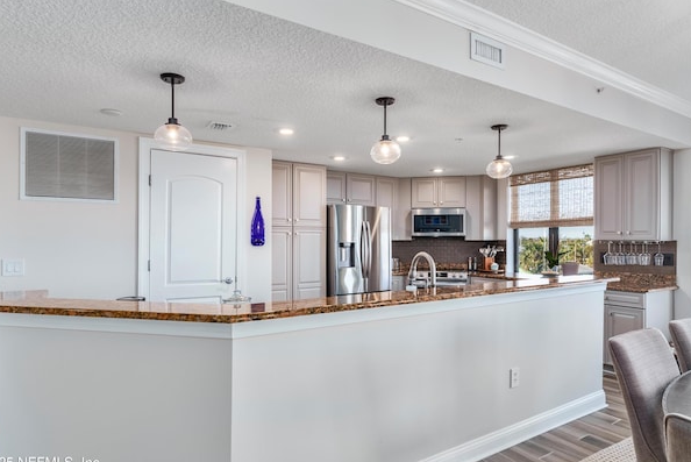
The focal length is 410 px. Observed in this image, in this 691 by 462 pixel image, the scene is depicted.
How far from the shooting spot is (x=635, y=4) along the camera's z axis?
222 centimetres

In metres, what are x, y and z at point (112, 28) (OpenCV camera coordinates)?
(-1.05, -0.91, 1.87)

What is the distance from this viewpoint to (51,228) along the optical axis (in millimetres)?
3266

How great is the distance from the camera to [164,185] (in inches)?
147

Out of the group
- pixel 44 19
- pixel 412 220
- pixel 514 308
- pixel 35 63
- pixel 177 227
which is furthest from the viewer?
pixel 412 220

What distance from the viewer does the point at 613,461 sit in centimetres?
244

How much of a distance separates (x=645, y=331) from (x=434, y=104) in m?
1.82

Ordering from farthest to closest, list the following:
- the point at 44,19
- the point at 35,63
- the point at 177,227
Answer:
the point at 177,227, the point at 35,63, the point at 44,19

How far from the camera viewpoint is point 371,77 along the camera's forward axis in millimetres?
2413

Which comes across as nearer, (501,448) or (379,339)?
(379,339)

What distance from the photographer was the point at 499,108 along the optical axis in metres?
2.93

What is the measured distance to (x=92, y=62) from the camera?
2207 mm

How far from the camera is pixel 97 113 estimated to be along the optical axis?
3.06 metres

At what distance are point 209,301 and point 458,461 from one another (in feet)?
8.47

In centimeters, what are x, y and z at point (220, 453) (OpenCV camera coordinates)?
(-51, 91, 167)

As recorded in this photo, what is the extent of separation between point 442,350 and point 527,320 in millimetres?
822

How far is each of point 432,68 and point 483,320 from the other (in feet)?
5.00

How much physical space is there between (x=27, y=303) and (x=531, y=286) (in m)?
2.81

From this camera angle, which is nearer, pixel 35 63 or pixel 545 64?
pixel 35 63

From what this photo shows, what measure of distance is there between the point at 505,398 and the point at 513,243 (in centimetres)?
366

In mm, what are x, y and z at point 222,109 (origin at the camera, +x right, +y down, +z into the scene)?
(-897, -883, 3010)

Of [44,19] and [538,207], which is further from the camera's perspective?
[538,207]

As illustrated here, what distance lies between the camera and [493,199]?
5.94 m
